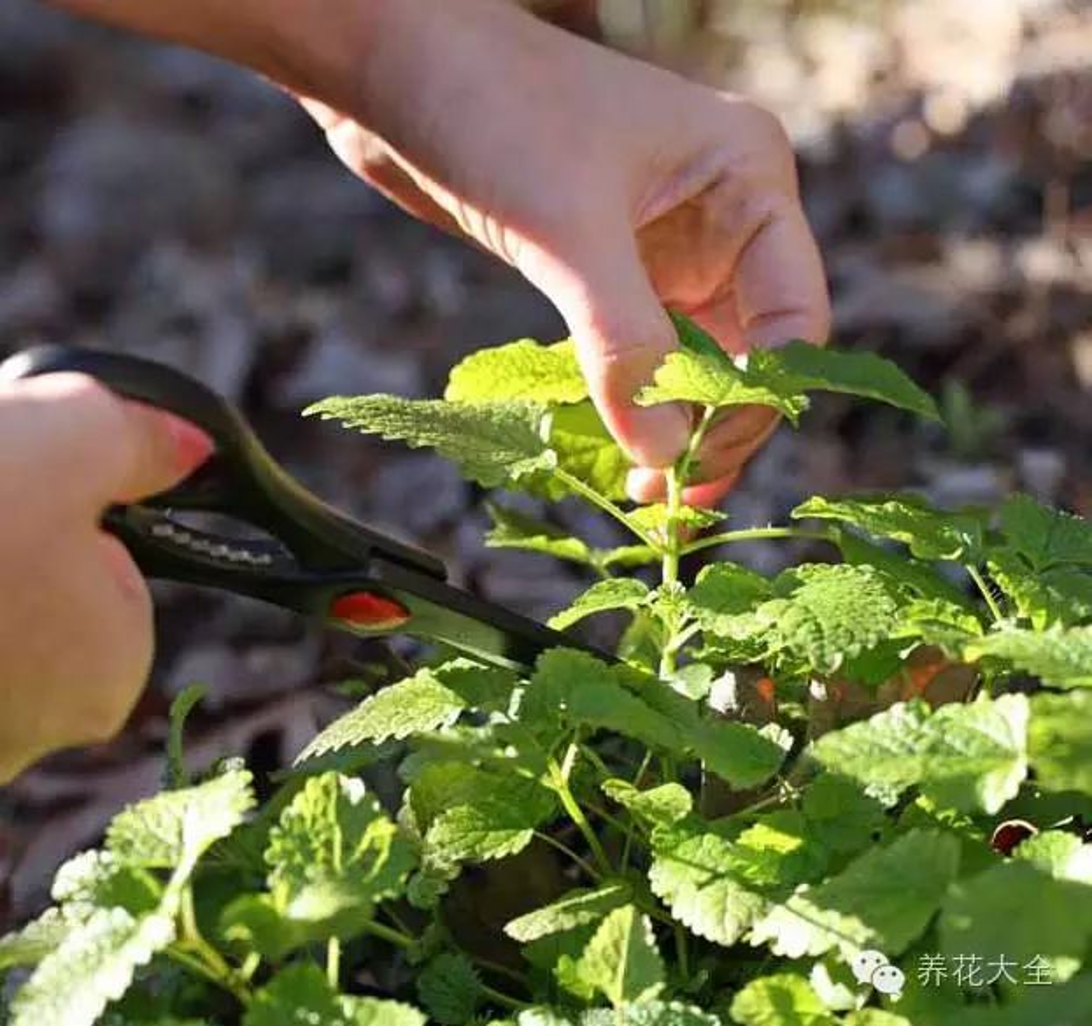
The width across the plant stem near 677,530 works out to 0.3 centimeters.
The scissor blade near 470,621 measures 1.3 centimeters across.
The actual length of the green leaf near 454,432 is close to 5.8 centimeters.
